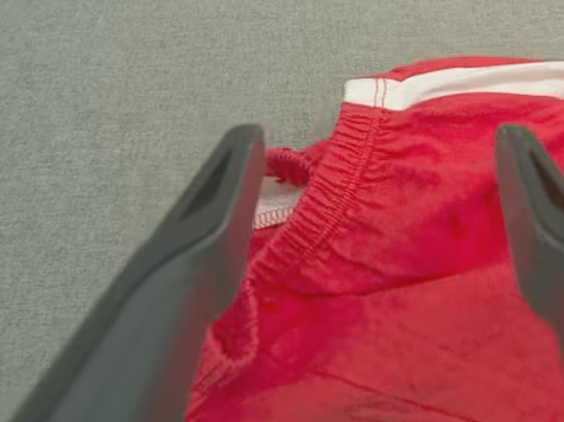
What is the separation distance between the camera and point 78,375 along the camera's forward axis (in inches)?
2.67

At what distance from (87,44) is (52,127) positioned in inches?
2.46

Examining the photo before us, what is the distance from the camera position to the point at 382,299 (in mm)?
209

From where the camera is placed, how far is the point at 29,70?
0.34 metres

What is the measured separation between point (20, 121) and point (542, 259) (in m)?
0.30

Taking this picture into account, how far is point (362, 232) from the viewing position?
0.720 feet

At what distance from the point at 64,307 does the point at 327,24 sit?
19.9cm

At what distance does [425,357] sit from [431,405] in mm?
17

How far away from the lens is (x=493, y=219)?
8.39 inches

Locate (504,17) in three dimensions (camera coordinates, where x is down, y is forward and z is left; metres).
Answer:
(-0.113, 0.319, -0.131)

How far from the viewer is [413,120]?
232 mm

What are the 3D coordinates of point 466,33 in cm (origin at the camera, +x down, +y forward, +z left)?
(-10.1, 31.3, -10.6)

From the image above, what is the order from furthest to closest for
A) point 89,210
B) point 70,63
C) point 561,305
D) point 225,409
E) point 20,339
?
point 70,63
point 89,210
point 20,339
point 225,409
point 561,305

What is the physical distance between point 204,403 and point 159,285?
14.3 cm

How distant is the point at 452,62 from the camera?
253 millimetres

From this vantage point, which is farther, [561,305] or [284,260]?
[284,260]

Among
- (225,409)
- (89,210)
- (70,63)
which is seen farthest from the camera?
(70,63)

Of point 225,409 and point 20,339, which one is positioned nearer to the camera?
point 225,409

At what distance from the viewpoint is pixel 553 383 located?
200 mm

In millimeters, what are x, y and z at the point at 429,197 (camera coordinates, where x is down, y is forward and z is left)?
(-5, 215, -55)

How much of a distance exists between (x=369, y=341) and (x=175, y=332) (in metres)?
0.14

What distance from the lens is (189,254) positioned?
0.267 feet

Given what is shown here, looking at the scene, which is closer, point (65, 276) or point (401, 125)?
point (401, 125)
